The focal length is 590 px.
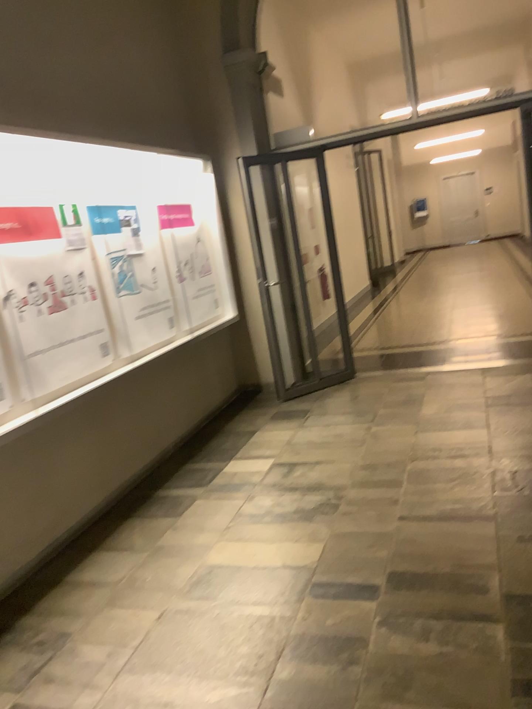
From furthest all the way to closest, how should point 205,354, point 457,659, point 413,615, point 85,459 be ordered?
point 205,354
point 85,459
point 413,615
point 457,659

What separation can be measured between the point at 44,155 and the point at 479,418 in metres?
3.10

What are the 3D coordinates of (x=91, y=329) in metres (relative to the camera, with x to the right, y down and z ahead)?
(-1.03, -0.10, 3.52)

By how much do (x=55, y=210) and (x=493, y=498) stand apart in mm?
2777

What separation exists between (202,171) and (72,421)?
253cm

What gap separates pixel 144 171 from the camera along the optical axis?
4.15 metres

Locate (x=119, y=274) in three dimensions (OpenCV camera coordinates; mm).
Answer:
(-940, -469, 3824)

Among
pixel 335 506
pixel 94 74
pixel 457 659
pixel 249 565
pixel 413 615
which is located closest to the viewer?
pixel 457 659

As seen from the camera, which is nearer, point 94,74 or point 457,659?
point 457,659

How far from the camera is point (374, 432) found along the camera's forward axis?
13.4 ft

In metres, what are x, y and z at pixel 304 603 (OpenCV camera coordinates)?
(0.16, 1.03, 2.37)

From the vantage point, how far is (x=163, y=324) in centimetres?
429

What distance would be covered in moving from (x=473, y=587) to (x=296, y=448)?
1.86m

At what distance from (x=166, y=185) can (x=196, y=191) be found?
46 centimetres

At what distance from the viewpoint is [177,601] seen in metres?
2.54

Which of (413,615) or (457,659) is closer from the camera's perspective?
(457,659)

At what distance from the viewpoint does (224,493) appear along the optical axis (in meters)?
3.54

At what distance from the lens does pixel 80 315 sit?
3.43 metres

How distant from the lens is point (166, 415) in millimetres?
4332

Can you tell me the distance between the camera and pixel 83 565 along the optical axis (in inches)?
117

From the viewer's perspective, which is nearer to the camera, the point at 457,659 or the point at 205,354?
the point at 457,659

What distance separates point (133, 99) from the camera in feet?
13.8

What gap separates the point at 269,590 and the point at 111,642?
663 mm
